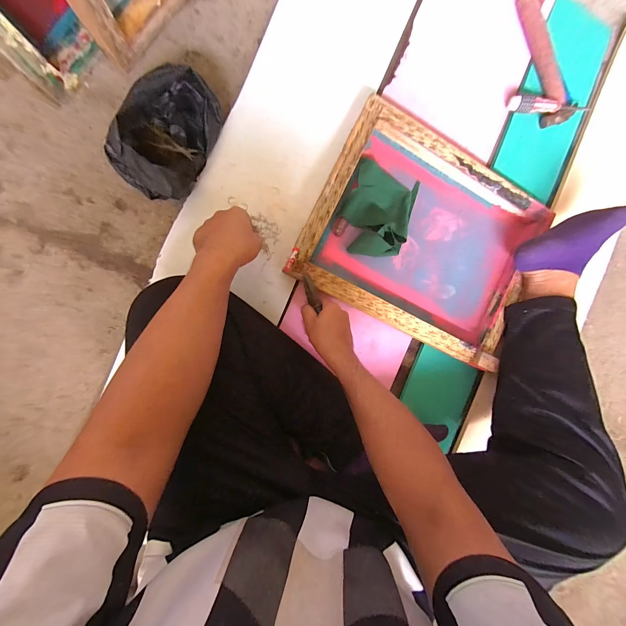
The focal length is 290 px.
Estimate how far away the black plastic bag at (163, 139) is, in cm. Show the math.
Edge pixels: (196, 72), (132, 187)
True span ≈ 21.3 cm
Span in the image = √((196 − 132)² + (187 − 72)²) = 132 px
Depth = focal length × true span / span in the image = 290 × 21.3 / 132 = 46.8 cm
